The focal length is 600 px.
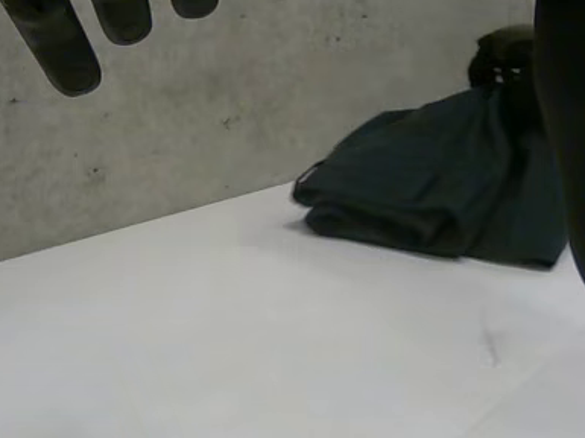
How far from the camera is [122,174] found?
0.74 metres

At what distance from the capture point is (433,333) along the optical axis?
413 mm

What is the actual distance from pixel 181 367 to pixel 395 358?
141 mm

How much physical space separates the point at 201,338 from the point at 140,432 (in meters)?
0.11

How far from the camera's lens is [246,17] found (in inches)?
32.69

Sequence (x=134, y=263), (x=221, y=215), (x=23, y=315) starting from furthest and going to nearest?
(x=221, y=215) > (x=134, y=263) > (x=23, y=315)

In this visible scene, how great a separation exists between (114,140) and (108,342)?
356 millimetres

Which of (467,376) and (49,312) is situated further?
(49,312)

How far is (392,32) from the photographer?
3.418 ft

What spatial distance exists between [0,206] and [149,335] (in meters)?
0.31

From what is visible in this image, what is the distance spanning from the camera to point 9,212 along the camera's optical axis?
0.66 meters

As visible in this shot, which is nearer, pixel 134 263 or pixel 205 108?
pixel 134 263

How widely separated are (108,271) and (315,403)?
32.0cm

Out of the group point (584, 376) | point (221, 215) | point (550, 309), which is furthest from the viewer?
point (221, 215)

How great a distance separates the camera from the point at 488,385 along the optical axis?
0.35 metres

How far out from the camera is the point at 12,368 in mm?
411

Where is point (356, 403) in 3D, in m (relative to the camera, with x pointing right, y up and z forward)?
(0.037, -0.106, 0.339)

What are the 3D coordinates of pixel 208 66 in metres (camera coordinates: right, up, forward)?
(-0.111, 0.204, 0.803)

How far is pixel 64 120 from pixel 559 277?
54.4 cm

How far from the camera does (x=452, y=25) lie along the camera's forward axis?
1.15 metres

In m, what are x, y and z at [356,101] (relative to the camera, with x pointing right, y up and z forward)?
(0.108, 0.198, 1.007)

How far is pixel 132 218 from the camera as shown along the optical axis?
762mm

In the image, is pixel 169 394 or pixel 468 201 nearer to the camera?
pixel 169 394
